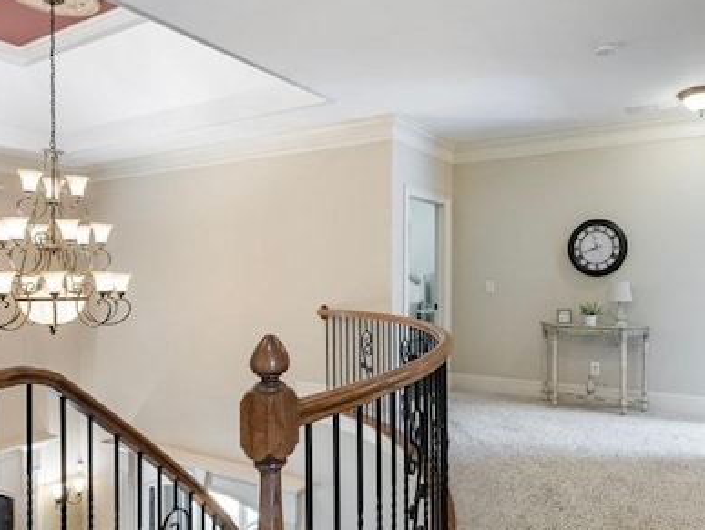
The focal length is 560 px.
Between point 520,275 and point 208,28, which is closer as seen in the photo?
point 208,28

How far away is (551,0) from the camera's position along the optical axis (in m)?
2.69

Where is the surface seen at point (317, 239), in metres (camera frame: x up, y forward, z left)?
(0.23, 5.15, 0.28)

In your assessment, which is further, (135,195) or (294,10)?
(135,195)

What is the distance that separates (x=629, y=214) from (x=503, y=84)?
1790mm

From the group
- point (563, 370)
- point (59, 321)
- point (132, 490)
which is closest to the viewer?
point (59, 321)

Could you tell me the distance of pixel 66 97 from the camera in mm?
5706

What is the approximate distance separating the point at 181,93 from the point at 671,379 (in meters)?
4.96

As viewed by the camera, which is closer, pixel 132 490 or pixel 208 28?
pixel 208 28

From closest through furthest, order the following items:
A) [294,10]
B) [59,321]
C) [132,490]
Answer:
[294,10]
[59,321]
[132,490]

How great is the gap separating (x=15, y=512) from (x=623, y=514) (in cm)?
632

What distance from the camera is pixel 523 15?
113 inches

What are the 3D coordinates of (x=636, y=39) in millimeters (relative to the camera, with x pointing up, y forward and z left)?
(1290, 3040, -1627)

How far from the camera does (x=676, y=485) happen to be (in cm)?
283

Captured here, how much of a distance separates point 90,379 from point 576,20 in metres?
6.56

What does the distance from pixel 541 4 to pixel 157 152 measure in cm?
461

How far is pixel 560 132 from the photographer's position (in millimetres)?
4936

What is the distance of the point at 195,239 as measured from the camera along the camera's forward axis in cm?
609

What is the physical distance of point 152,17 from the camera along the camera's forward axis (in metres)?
3.15

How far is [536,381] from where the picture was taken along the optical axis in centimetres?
510

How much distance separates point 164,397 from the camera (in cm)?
631

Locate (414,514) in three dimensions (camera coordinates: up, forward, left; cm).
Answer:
(-94, 206, -24)

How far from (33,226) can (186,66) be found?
6.26 ft
